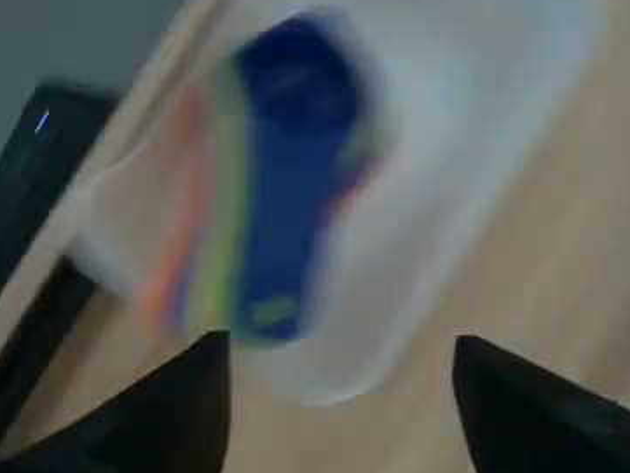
So is point (x=599, y=259) further from the camera than 75 cm, would you say? True or false? Answer: False
depth from camera for point (x=21, y=25)
Answer in cm. No need to be exact. Answer: 118
From the camera, how far is point (x=54, y=267)? Answer in cm. No need to be exact. Answer: 29
Point (x=416, y=107) vs point (x=245, y=226), which is nearer the lens? Answer: point (x=245, y=226)
does point (x=75, y=320) exceed 70 cm in distance from the camera
True or false? Answer: False
What depth does the camera see point (x=49, y=398) at? Answer in cm. No need to be exact. Answer: 30
